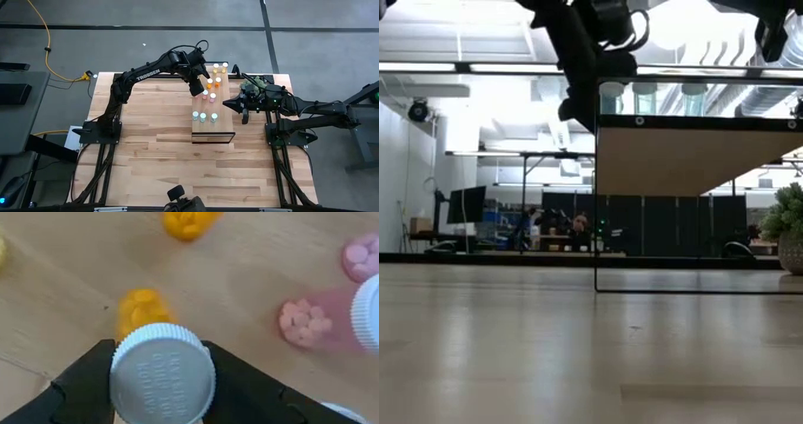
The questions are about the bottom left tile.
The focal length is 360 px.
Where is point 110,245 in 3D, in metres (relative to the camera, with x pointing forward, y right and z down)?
(0.150, -0.034, -0.031)

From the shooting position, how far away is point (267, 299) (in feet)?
0.52

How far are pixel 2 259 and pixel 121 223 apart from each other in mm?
54

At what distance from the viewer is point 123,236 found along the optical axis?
0.496ft

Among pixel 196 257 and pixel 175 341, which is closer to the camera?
pixel 175 341

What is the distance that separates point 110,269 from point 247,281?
0.06 metres

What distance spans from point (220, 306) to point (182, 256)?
27 mm

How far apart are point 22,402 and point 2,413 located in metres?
0.02

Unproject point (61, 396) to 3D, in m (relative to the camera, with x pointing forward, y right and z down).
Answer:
(0.066, -0.025, 0.015)

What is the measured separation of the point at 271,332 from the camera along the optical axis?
0.524 ft

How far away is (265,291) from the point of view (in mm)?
160

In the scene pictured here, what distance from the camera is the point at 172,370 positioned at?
0.284 feet

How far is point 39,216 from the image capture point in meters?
0.15

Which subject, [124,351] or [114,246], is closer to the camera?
[124,351]

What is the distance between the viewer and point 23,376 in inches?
10.93

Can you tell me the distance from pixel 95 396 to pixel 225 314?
0.311ft

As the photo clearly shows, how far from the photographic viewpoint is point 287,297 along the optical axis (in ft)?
0.53

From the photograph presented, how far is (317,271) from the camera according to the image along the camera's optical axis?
0.16 meters

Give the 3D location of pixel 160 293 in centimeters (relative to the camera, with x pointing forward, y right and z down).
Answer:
(15.2, -1.3, -1.0)

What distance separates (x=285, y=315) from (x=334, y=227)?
0.05 meters

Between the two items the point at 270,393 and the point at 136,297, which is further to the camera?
the point at 136,297
